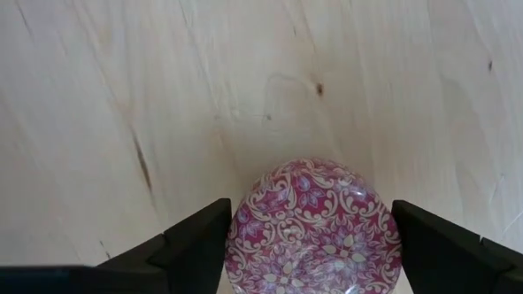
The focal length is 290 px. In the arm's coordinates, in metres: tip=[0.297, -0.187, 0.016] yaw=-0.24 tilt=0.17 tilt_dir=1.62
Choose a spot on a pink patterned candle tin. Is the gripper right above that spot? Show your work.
Pink patterned candle tin: pixel (313, 238)
Going straight down, the gripper lands at: (310, 212)
Error right in the picture ≈ 0.000 m
Error up in the picture ≈ -0.002 m
Picture right, in the arm's axes = (cos(yaw), sin(yaw)) = (cos(-0.24), sin(-0.24)) = (0.971, -0.238)
Picture up, in the arm's axes = (-sin(yaw), cos(yaw)) = (0.238, 0.971)
Move = error right · picture right + error up · picture up = 0.000 · (0.971, -0.238) + (-0.002) · (0.238, 0.971) = (0.000, -0.002) m
Goal = tip + move = (0.297, -0.187) + (0.000, -0.002) = (0.297, -0.189) m
Distance to move = √(0.000² + (-0.002)²) = 0.002 m
Lined up (within 0.02 m)? 0.002 < 0.02, so yes
